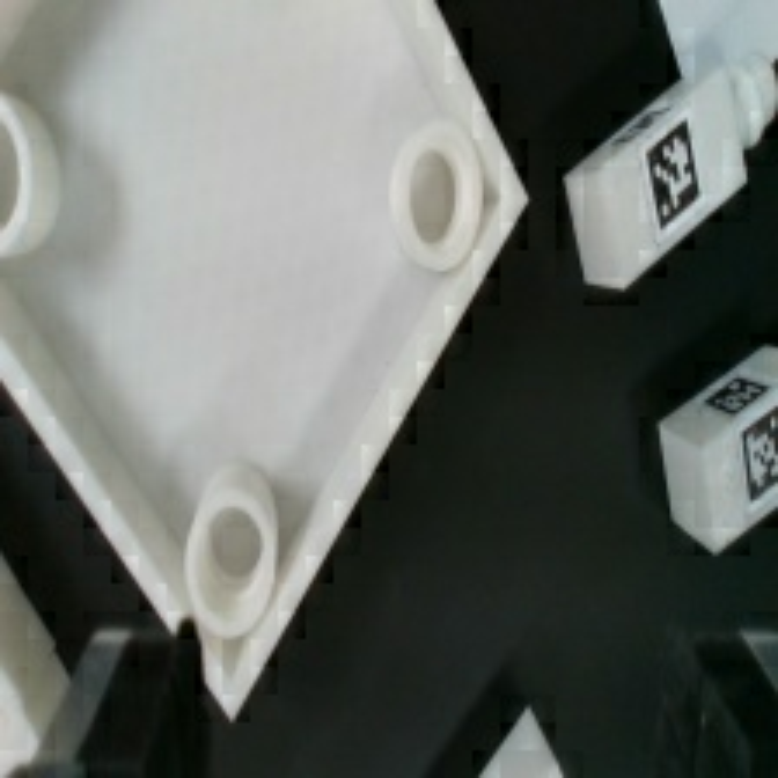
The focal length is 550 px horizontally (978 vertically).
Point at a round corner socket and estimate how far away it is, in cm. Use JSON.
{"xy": [435, 192], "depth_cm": 23.0}
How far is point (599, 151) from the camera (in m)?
0.25
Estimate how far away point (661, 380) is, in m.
0.27
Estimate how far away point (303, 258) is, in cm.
23.1
